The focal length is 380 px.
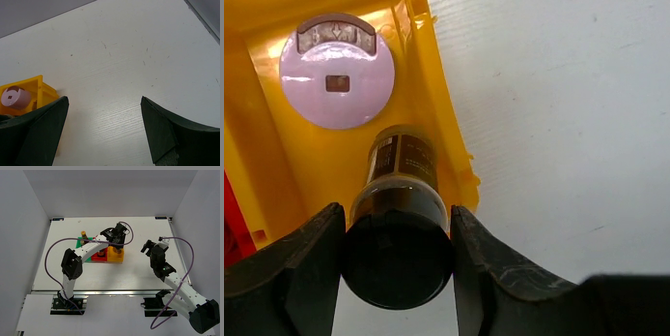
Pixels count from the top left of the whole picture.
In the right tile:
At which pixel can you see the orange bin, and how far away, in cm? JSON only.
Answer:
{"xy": [274, 167], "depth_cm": 22.6}

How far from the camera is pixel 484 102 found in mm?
275

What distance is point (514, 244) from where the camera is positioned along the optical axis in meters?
0.308

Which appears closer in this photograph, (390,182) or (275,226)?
(390,182)

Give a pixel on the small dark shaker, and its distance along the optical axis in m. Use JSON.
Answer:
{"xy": [400, 175], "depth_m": 0.153}

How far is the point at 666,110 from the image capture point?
301 mm

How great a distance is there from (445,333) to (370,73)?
244 millimetres

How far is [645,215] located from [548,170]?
0.094 meters

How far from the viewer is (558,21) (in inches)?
10.64

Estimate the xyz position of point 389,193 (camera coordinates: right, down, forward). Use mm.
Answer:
(-21, 9, 137)

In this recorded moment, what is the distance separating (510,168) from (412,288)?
180 millimetres

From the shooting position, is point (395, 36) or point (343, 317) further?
point (343, 317)

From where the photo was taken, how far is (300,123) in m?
0.252

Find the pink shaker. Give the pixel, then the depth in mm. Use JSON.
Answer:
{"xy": [337, 82], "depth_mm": 150}

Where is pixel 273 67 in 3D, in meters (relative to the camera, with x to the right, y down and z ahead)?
(-0.114, -0.066, 0.241)

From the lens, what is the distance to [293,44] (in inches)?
5.67

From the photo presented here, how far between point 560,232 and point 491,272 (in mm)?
246

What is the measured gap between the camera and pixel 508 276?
79mm

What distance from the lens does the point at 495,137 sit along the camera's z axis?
28.3cm

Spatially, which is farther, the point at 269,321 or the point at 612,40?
the point at 612,40
